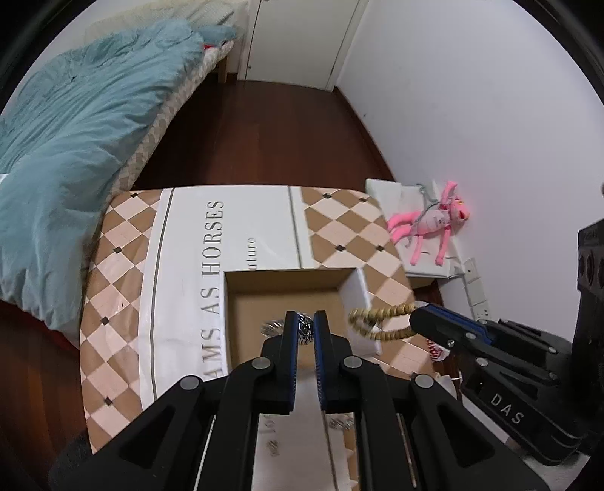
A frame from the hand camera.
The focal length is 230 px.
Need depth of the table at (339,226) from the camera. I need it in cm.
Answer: Maybe 42 centimetres.
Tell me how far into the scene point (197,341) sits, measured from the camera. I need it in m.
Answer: Depth: 0.27 metres.
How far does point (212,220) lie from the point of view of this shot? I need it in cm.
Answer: Estimated at 36 centimetres.
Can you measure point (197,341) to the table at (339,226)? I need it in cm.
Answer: Straight line: 31 centimetres.
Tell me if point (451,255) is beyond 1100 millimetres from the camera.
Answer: no
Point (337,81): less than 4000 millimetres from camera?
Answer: yes
